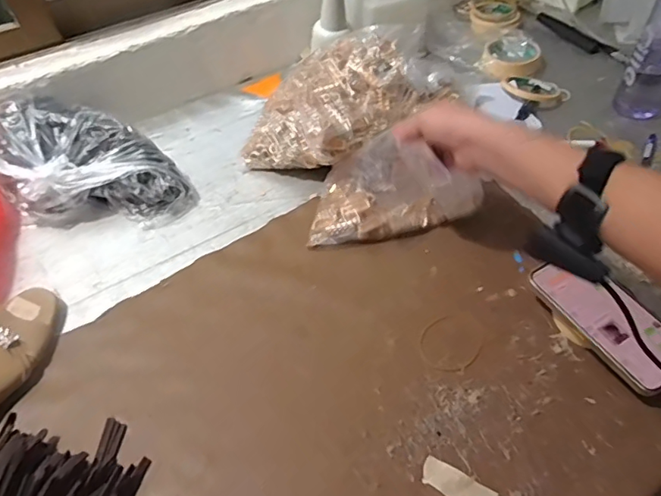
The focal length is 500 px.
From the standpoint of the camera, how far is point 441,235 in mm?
616

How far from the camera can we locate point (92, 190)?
65.2cm

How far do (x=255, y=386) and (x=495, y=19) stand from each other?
31.74 inches

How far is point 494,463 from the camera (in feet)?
1.457

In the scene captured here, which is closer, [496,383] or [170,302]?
[496,383]

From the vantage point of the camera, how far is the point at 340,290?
565mm

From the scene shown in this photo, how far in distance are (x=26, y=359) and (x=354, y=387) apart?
0.334 m

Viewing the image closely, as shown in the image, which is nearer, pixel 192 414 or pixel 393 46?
pixel 192 414

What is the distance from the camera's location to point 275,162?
0.684 metres

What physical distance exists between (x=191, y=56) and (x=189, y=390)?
54.5 centimetres

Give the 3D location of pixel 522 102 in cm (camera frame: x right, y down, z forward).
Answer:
(29.7, -22.5, 76.7)

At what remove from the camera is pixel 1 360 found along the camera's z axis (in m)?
0.503

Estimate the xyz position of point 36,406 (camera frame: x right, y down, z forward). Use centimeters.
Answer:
(-29.1, 15.7, 49.8)

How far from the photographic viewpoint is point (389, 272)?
1.908ft

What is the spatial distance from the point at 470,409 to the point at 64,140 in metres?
0.595

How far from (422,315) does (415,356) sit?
0.052m

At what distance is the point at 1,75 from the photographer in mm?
688

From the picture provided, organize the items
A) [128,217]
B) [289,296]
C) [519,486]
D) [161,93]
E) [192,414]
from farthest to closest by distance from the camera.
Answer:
[161,93], [128,217], [289,296], [192,414], [519,486]

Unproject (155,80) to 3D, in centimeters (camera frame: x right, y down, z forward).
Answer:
(-27.7, -26.5, 79.4)

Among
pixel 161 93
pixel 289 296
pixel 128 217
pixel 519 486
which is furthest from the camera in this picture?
pixel 161 93

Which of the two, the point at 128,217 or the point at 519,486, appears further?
the point at 128,217

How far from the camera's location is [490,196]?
61.2 centimetres

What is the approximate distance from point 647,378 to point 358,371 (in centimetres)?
26.6
